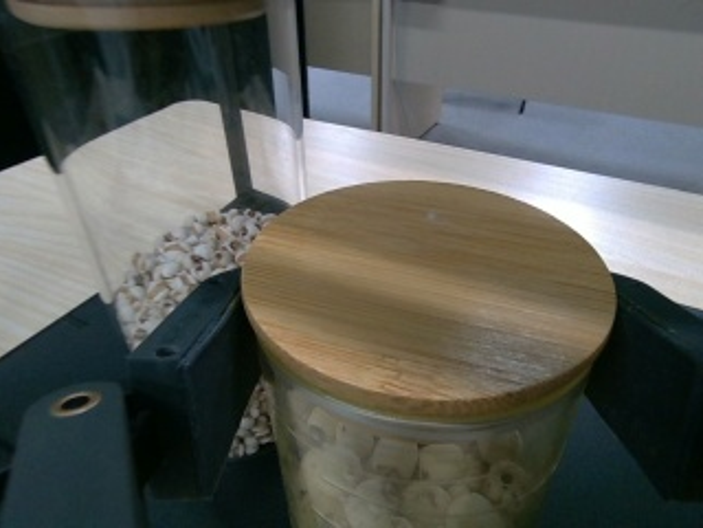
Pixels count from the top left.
(1) Compute the depth of the round wooden lid near (x=427, y=282) in camera coordinates. (Unit: inches) Roughly is fine.
Solution: 3
(2) Compute the depth of the spot at (x=418, y=344) in camera coordinates. (Unit: inches) Roughly is fine.
Solution: 3
(3) Compute the depth of the spot at (x=143, y=223) in camera coordinates. (Unit: inches) Roughly is fine.
Solution: 5
(4) Compute the depth of the spot at (x=673, y=49) in camera coordinates. (Unit: inches) Roughly is fine.
Solution: 54
(5) Compute the depth of the spot at (x=477, y=157) in camera coordinates. (Unit: inches) Roughly is fine.
Solution: 18
(6) Compute the depth of the spot at (x=75, y=31) in camera coordinates. (Unit: inches) Roughly is fine.
Solution: 4
(7) Depth to the spot at (x=233, y=150), please. (Unit: inches) Roughly is fine.
Solution: 5
(8) Could you estimate how far the spot at (x=130, y=181) is from the camera? (Unit: inches) Roughly is fine.
Solution: 5
